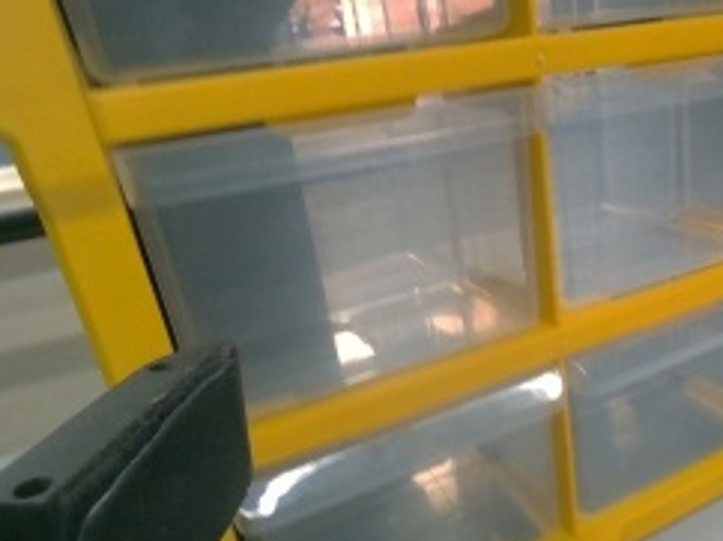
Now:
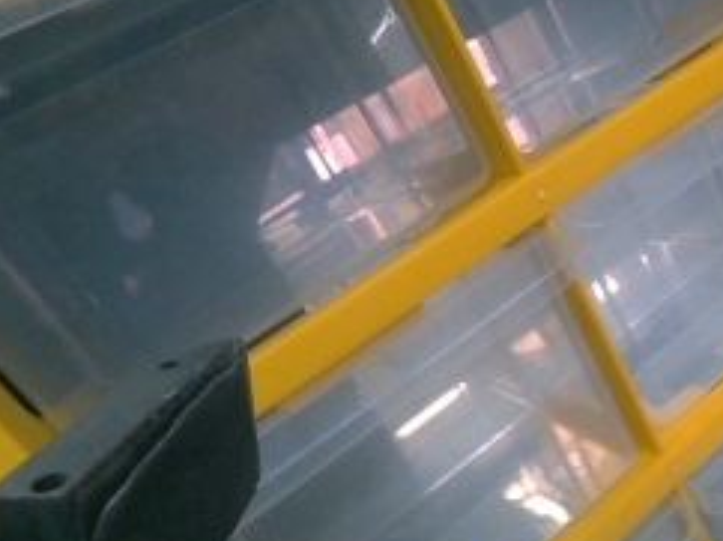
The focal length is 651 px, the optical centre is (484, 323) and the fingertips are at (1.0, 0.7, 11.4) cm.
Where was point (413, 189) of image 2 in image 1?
[427, 32]
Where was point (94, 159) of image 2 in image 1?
out of view
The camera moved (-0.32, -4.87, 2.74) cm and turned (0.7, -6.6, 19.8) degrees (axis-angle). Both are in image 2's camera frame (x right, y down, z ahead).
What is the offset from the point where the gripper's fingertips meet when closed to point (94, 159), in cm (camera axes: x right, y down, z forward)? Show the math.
Same point in image 1: out of view, so can't triangulate
Depth by eye ~ 12.5 cm
Right of the camera = (x - centre x) * depth / focal length = (94 - 484) * 12.5 / 651 = -7.5 cm
Down from the camera = (y - centre y) * depth / focal length = (159 - 323) * 12.5 / 651 = -3.1 cm
Offset = (right, down, depth) - fingertips = (-7.5, -3.1, 12.5) - (1.0, 0.7, 11.4) = (-8.5, -3.8, 1.1) cm
If I closed now, would that point be between the fingertips? no
